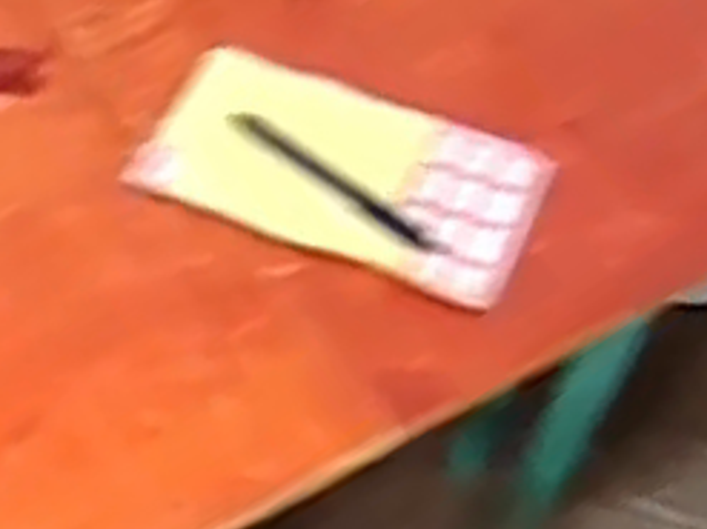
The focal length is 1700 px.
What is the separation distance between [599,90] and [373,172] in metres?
0.139

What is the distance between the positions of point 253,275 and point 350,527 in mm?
637

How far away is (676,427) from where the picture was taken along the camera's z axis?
5.143 feet

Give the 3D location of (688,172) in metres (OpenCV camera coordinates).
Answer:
(0.178, -0.049, 0.963)

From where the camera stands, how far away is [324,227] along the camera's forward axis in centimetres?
89.6

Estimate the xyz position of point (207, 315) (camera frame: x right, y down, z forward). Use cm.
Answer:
(-7.2, 2.5, 84.0)

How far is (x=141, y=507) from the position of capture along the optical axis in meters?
0.779

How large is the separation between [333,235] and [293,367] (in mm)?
95

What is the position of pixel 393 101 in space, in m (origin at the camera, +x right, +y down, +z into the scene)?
(0.021, -0.090, 0.966)

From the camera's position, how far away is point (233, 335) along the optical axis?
2.736 ft

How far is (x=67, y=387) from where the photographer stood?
0.811 metres

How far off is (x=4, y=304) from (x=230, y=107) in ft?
0.570

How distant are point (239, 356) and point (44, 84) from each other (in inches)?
8.28

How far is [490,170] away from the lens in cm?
92.2

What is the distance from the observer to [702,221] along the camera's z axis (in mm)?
958

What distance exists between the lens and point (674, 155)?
964 mm

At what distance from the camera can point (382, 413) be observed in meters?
0.819
